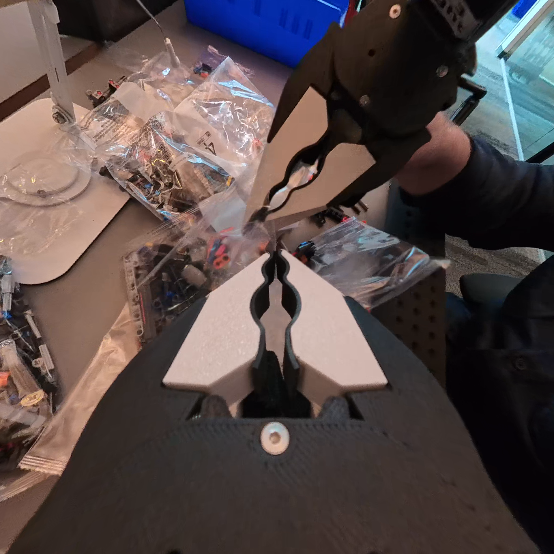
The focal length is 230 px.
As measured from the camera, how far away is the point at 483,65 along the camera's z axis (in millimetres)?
2688

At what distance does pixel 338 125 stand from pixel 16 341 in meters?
0.304

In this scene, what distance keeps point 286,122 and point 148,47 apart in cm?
42.7

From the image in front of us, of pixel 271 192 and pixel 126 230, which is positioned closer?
pixel 271 192

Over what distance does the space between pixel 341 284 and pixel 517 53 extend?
15.389ft

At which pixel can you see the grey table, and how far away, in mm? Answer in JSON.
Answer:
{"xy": [86, 302], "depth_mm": 226}

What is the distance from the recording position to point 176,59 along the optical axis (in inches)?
13.02

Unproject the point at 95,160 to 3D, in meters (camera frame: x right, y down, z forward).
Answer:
(-0.213, -0.136, 0.272)

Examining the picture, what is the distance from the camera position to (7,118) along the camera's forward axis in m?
0.275

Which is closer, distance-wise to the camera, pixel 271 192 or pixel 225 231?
pixel 271 192

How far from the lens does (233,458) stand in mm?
46

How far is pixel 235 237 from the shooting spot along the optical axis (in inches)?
7.24

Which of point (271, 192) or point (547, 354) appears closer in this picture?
point (271, 192)

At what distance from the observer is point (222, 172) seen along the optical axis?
28.7cm

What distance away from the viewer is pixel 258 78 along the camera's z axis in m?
0.425

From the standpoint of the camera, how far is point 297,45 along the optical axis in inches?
16.83

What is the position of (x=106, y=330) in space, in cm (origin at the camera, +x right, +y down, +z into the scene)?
(-16.2, 5.1, 22.1)

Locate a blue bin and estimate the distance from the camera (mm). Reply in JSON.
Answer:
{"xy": [263, 27], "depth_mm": 417}

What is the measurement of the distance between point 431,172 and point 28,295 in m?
0.422
